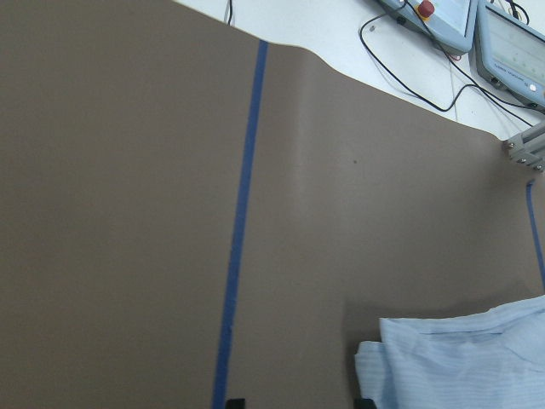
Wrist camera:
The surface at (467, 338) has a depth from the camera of 399 mm.
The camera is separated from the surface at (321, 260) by 368 mm.
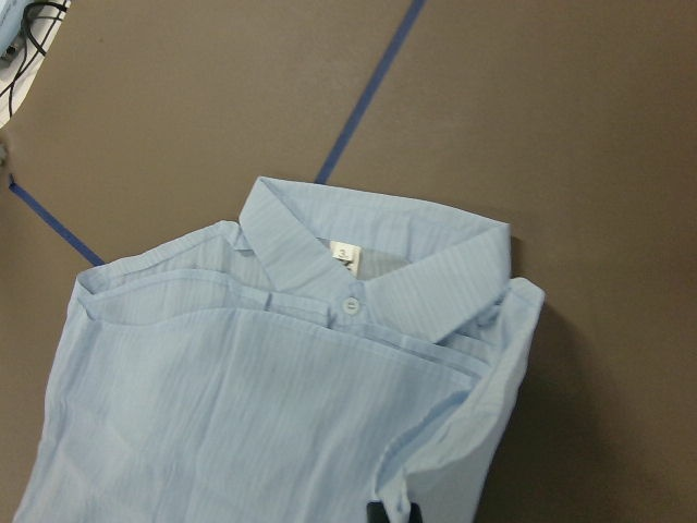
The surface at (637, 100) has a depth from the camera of 303 mm.
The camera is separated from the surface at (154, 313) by 437 mm.
